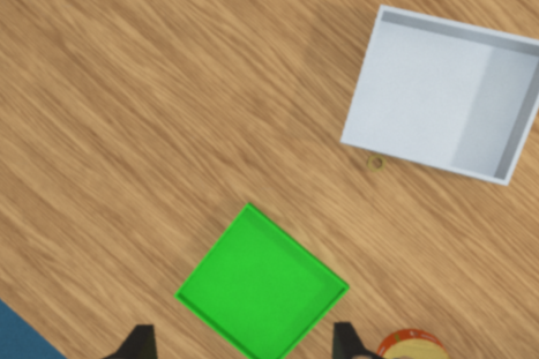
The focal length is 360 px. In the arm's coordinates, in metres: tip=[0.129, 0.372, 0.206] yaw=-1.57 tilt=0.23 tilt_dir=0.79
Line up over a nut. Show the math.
Nut: pixel (382, 163)
Going straight down, the gripper lands at: (297, 223)
Gap right in the image ≈ 0.096 m
Gap up in the image ≈ 0.073 m
Image right, in the arm's axes = (cos(yaw), sin(yaw)) = (cos(-1.57), sin(-1.57)) = (0.001, -1.000)
Image up, in the arm's axes = (-sin(yaw), cos(yaw)) = (1.000, 0.001)
Move = gap right × image right + gap up × image up = 0.096 × (0.001, -1.000) + 0.073 × (1.000, 0.001) = (0.073, -0.096) m
Goal = tip + move = (0.129, 0.372) + (0.073, -0.096) = (0.202, 0.276) m
Length of the move = √(0.073² + (-0.096)²) = 0.121 m
Lined up before moving (within 0.02 m)? 0.121 ≥ 0.02, so no
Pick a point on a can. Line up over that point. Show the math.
Can: pixel (421, 354)
Going straight down, the gripper lands at: (297, 223)
Gap right in the image ≈ 0.147 m
Gap up in the image ≈ -0.143 m
Image right, in the arm's axes = (cos(yaw), sin(yaw)) = (cos(-1.57), sin(-1.57)) = (0.001, -1.000)
Image up, in the arm's axes = (-sin(yaw), cos(yaw)) = (1.000, 0.001)
Move = gap right × image right + gap up × image up = 0.147 × (0.001, -1.000) + (-0.143) × (1.000, 0.001) = (-0.143, -0.147) m
Goal = tip + move = (0.129, 0.372) + (-0.143, -0.147) = (-0.014, 0.225) m
Length of the move = √((-0.143)² + (-0.147)²) = 0.205 m
Lined up before moving (within 0.02 m)? 0.205 ≥ 0.02, so no
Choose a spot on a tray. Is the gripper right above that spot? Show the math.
Tray: pixel (261, 289)
Going straight down, the gripper lands at: (297, 223)
Gap right in the image ≈ -0.045 m
Gap up in the image ≈ -0.086 m
Image right, in the arm's axes = (cos(yaw), sin(yaw)) = (cos(-1.57), sin(-1.57)) = (0.001, -1.000)
Image up, in the arm's axes = (-sin(yaw), cos(yaw)) = (1.000, 0.001)
Move = gap right × image right + gap up × image up = -0.045 × (0.001, -1.000) + (-0.086) × (1.000, 0.001) = (-0.086, 0.045) m
Goal = tip + move = (0.129, 0.372) + (-0.086, 0.045) = (0.043, 0.417) m
Length of the move = √((-0.086)² + 0.045²) = 0.097 m
Lined up (within 0.02 m)? 0.097 ≥ 0.02, so no
